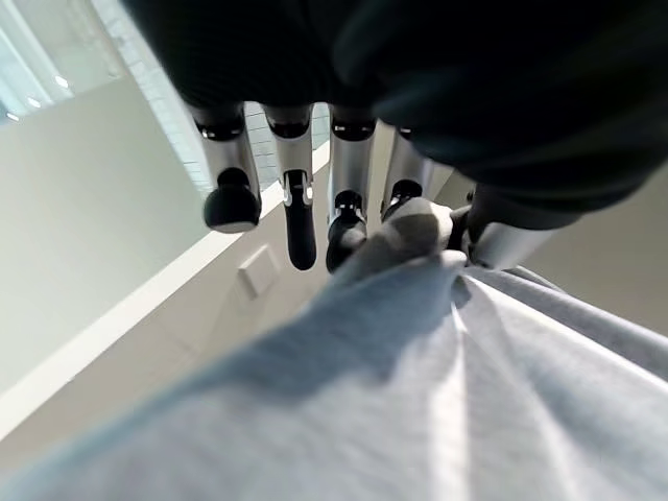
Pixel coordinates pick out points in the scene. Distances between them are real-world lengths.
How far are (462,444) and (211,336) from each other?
590 millimetres

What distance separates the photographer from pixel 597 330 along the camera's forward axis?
0.292 ft

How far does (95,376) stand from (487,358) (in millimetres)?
561

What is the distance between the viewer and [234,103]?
8.7 cm

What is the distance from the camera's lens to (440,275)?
9.7 cm

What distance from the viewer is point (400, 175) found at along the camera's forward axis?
0.392ft

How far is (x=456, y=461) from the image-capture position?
2.50 inches

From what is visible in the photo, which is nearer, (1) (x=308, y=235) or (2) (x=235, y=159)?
(2) (x=235, y=159)

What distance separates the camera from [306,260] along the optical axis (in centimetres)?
16.7

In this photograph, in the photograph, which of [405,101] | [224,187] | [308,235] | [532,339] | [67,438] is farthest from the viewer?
[67,438]

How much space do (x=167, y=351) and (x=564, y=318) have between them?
1.889 ft

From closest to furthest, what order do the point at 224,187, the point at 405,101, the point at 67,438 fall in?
the point at 405,101, the point at 224,187, the point at 67,438

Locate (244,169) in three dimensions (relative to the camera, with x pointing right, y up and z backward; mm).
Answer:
(-35, 36, -119)

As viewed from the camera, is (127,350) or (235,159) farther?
(127,350)

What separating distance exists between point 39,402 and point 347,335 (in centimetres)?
55.7

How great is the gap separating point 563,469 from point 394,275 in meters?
0.056

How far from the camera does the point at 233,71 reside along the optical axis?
0.233 feet

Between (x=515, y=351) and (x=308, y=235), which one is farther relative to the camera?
(x=308, y=235)

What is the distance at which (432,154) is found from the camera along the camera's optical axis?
0.072 m

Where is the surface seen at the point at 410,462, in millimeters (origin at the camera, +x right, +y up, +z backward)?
(13, -37, -63)

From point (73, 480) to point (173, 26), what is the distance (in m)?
0.098

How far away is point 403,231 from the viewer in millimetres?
103

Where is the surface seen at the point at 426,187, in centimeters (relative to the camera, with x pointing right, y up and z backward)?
(3.2, 3.0, -12.1)
